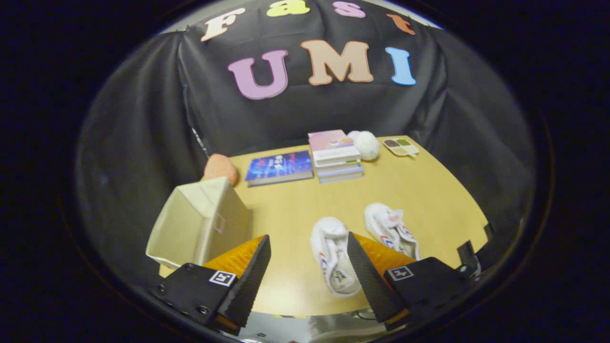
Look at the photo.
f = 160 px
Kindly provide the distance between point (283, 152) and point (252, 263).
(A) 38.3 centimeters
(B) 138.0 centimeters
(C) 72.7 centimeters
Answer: C
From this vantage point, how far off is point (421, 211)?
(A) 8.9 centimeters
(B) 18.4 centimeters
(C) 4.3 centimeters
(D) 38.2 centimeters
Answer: D
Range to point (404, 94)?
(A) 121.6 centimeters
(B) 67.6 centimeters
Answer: B
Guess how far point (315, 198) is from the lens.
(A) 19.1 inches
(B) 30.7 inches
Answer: A
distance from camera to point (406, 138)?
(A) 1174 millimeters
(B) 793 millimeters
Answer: B
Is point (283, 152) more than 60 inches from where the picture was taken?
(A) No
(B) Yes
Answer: A
